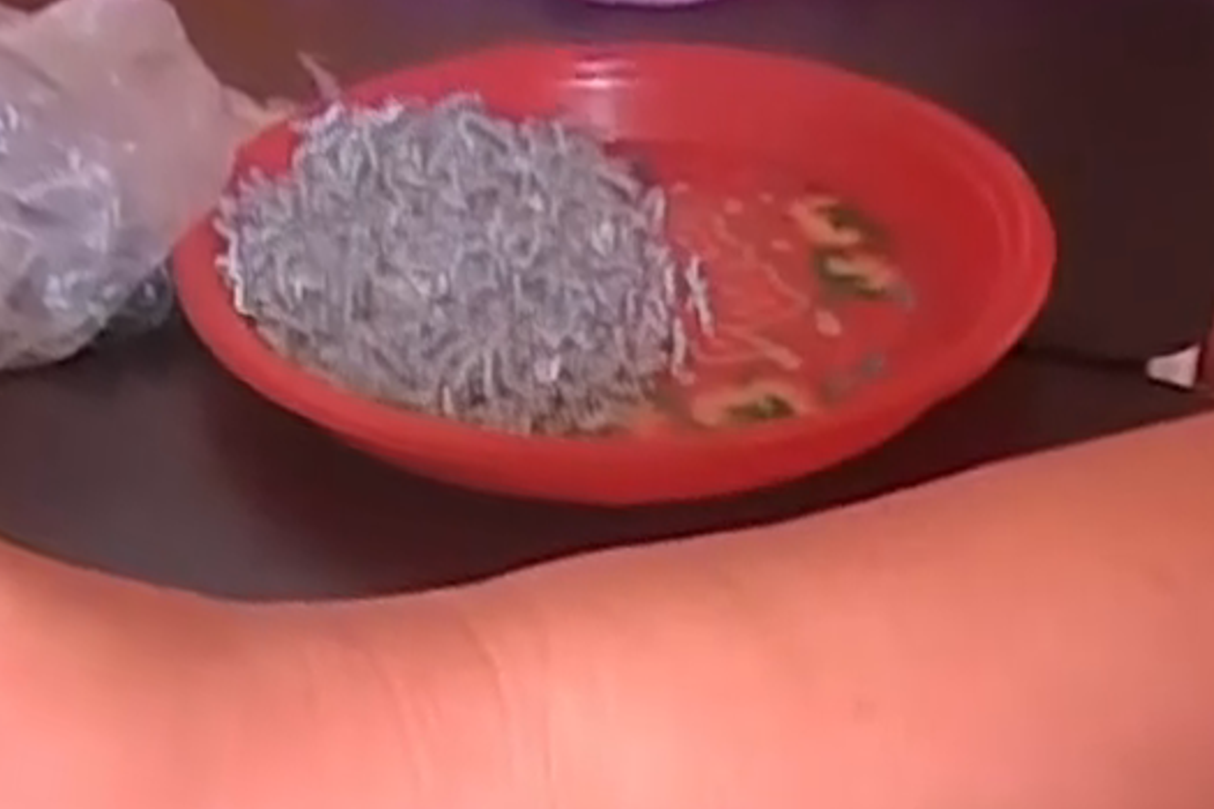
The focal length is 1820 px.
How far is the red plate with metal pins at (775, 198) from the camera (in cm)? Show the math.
Edge pixels: (175, 275), (1052, 275)
True size ≈ 25.1 cm
Size in the image = 1052 - 175 = 877 px
Depth = focal length · true size / size in the image = 1820 · 25.1 / 877 = 52.1 cm
